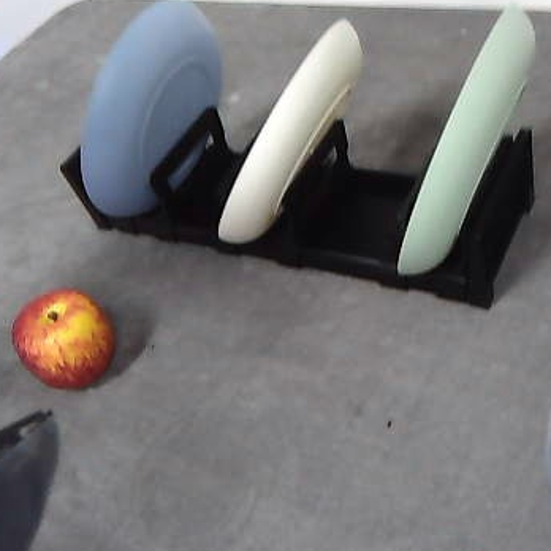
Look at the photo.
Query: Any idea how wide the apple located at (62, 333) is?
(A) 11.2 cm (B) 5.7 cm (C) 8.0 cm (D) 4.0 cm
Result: C
